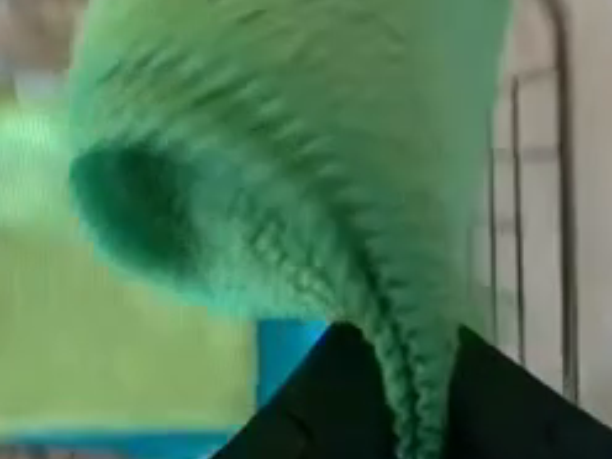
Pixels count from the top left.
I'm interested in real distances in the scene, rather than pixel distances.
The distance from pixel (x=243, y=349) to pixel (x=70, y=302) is 7.0 cm.
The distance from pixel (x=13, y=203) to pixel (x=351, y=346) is 26.1 cm.
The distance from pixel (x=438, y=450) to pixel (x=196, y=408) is 24.1 cm.
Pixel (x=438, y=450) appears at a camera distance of 8.0 cm.
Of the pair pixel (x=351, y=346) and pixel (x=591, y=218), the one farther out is pixel (x=591, y=218).
